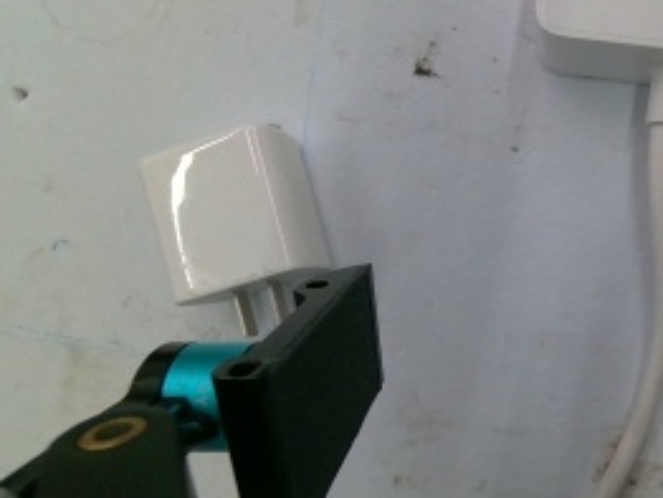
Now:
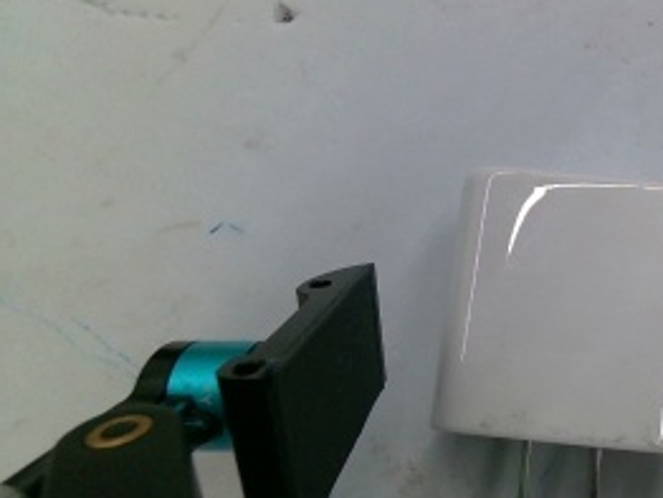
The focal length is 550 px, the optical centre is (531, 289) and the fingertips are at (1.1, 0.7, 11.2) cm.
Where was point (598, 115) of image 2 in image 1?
[231, 79]
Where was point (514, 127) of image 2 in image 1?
[185, 111]
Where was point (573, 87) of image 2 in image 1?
[209, 66]
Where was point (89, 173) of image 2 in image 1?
out of view
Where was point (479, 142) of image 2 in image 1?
[169, 131]
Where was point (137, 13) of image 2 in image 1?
out of view
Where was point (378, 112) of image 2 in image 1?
[105, 136]
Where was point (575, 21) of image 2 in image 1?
[193, 16]
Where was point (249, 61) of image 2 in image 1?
[18, 135]
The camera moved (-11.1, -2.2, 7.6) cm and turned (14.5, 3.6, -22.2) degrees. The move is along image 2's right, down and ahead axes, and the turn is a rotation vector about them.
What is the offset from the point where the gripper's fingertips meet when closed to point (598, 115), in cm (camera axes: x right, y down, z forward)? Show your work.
Match in image 1: (231, 79)
Lens distortion: small
With the camera's turn undone = (231, 79) rotated by (-14.5, -3.6, 22.2) degrees = (285, 124)
Parallax in x = 285 - 598 = -313 px
Pixels from centre = 285 - 531 = -246 px
Depth = (focal length * move right - pixels from centre * move ahead) / parallax = (550 * (-11.1) - (-246) * 7.6) / (-313) = (-6105 - (-1869.6)) / (-313) = -4235.4 / (-313) = 13.5 cm
Right of the camera = (x - centre x) * depth / focal length = (598 - 531) * 13.5 / 550 = 1.6 cm
Down from the camera = (y - centre y) * depth / focal length = (115 - 289) * 13.5 / 550 = -4.3 cm
Offset = (right, down, depth) - fingertips = (1.6, -4.3, 13.5) - (1.1, 0.7, 11.2) = (0.5, -5.0, 2.3) cm
Between the fingers? no
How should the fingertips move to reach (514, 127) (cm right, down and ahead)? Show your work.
Match in image 1: (185, 111)
Lens distortion: small
With the camera's turn undone = (185, 111) rotated by (-14.5, -3.6, 22.2) degrees = (229, 132)
Parallax in x = 229 - 514 = -285 px
Pixels from centre = 229 - 531 = -302 px
Depth = (focal length * move right - pixels from centre * move ahead) / parallax = (550 * (-11.1) - (-302) * 7.6) / (-285) = (-6105 - (-2295.2)) / (-285) = -3809.8 / (-285) = 13.4 cm
Right of the camera = (x - centre x) * depth / focal length = (514 - 531) * 13.4 / 550 = -0.4 cm
Down from the camera = (y - centre y) * depth / focal length = (127 - 289) * 13.4 / 550 = -3.9 cm
Offset = (right, down, depth) - fingertips = (-0.4, -3.9, 13.4) - (1.1, 0.7, 11.2) = (-1.5, -4.6, 2.2) cm
Between the fingers? no
